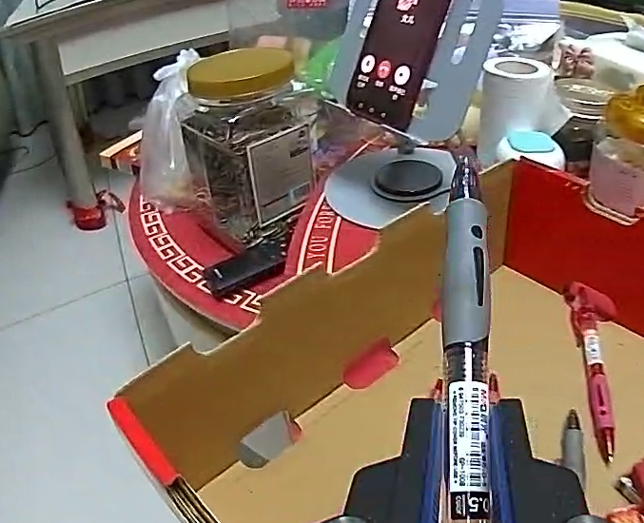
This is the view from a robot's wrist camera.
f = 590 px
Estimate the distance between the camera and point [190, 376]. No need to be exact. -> 263 mm
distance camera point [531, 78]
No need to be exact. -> 471 mm
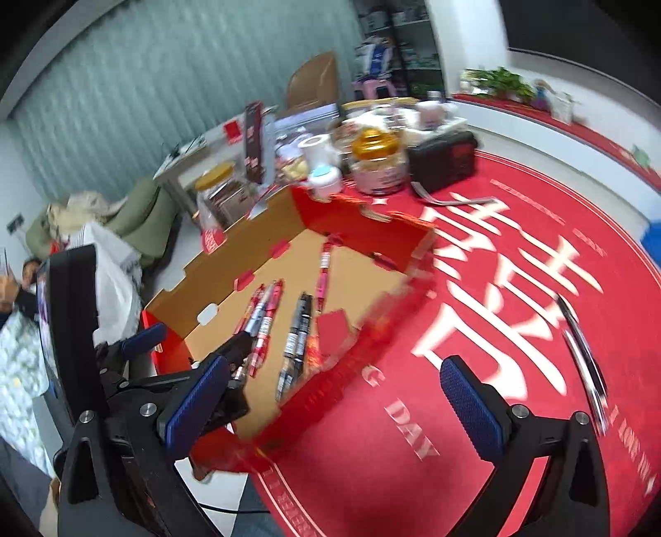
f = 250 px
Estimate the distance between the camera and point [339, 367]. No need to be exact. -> 193 mm
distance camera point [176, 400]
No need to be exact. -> 71 mm
